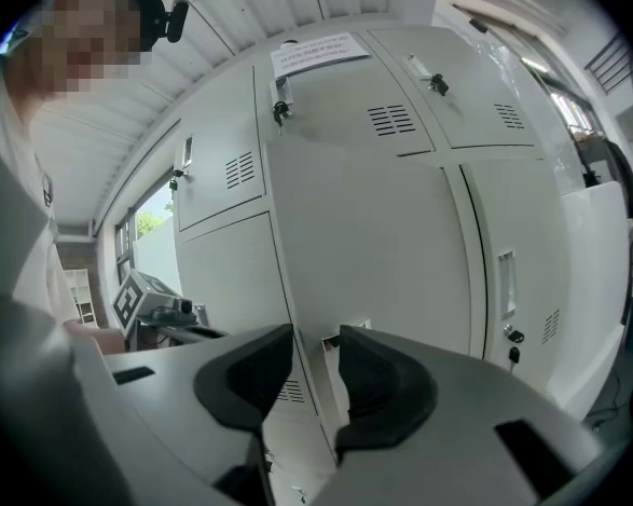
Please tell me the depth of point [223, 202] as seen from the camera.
294 millimeters
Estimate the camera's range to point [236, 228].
286 millimeters
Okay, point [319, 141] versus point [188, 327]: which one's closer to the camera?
point [188, 327]
